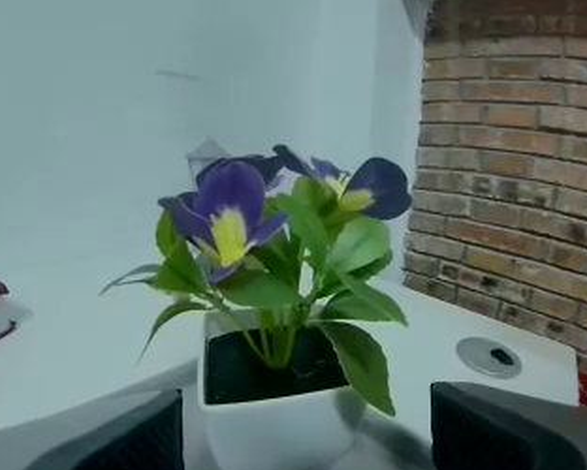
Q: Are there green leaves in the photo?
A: Yes, there are.
Q: is the small white square pot at (269,422) more distant from the lens than the surface at (207,454)
A: no
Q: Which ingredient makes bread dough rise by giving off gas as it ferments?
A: Yeast
Q: Quick check: how far is the surface at (460,91) from the surface at (571,247)? Report lengths in centimeters. No need to be exact.
A: ~44 cm
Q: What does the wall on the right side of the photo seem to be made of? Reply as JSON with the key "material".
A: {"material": "brick"}
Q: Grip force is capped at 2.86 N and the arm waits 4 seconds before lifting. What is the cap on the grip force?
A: The grip force is capped at 2.86 N.
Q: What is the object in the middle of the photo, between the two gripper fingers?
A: It is a potted plant with purple and yellow flowers.
